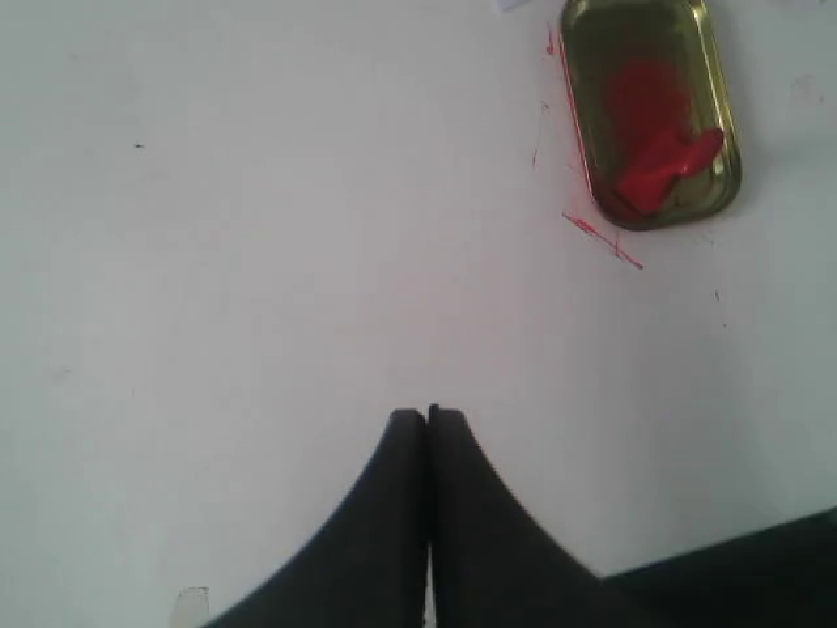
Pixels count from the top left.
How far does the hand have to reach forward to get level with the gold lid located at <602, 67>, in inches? 10.1 inches.
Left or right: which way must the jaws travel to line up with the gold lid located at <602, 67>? Right.
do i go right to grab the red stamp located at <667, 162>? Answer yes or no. Yes.
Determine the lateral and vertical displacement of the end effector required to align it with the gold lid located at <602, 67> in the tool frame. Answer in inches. 3.7 inches to the right, 2.3 inches up.
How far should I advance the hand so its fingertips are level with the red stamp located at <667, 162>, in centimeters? 20.9 centimeters.
